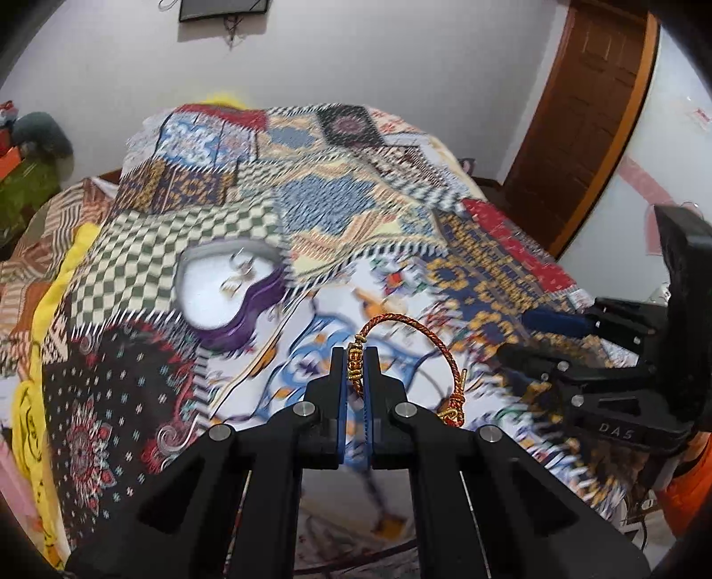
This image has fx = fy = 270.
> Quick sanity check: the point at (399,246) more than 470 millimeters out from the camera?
Nope
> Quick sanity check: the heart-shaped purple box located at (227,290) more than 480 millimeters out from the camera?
Nope
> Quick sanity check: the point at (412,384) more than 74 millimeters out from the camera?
Yep
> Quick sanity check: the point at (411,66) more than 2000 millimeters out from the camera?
Nope
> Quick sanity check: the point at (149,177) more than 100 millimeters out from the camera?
Yep
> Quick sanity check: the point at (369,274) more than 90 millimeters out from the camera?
Yep
